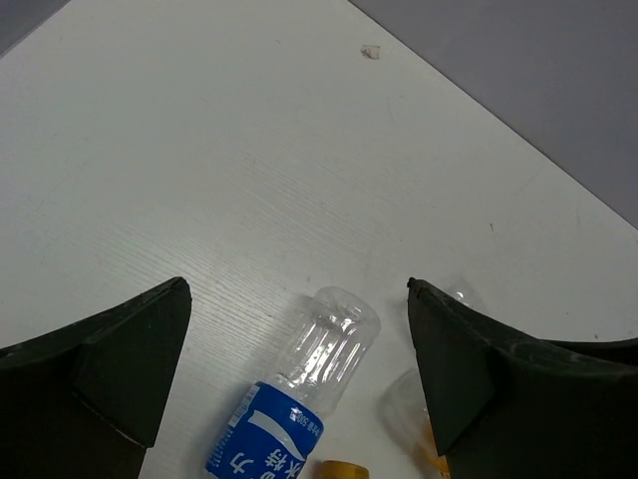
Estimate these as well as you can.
**From the jaws, how far left or right is the bottle at [273, 431] in cm? Number only. Count left as positive.**
2

